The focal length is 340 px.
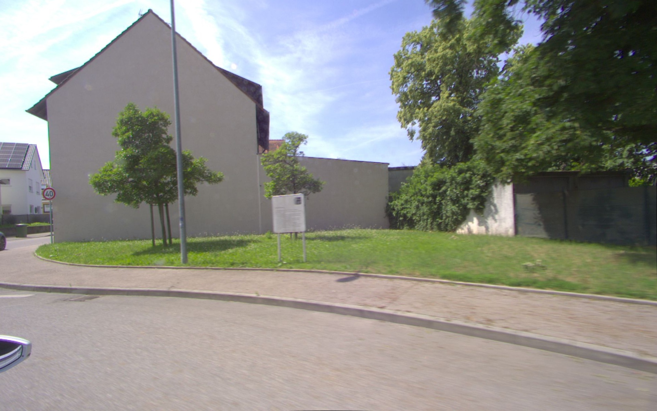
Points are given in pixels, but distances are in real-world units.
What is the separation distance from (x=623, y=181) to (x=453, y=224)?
6844 millimetres

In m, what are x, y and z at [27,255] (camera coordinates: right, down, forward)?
(-11.46, 1.59, 12.75)

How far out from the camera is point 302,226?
841 centimetres

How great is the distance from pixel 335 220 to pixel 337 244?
370 inches

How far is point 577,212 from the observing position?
9965 mm

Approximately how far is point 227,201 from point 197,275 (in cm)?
1091

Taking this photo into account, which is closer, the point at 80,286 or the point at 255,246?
the point at 80,286

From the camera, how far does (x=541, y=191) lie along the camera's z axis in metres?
12.6

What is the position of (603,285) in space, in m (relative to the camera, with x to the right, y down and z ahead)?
(4.12, 1.06, 5.05)

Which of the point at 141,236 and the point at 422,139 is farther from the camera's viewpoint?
the point at 422,139

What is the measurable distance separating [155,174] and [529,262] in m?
11.0

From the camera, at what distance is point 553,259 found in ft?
22.4

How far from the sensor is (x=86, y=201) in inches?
673

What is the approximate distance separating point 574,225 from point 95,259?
14384mm

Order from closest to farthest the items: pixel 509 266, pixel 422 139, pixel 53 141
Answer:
pixel 509 266, pixel 53 141, pixel 422 139

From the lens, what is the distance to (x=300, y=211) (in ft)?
27.6

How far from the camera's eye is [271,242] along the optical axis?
12.1 m

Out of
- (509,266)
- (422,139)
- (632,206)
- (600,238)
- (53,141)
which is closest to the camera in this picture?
(509,266)

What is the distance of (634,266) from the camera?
19.0ft

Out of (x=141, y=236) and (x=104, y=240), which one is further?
(x=141, y=236)

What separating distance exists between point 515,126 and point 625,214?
11.8ft

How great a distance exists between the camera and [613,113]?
7845mm

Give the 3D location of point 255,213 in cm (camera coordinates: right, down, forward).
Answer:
(-406, 9, 1855)
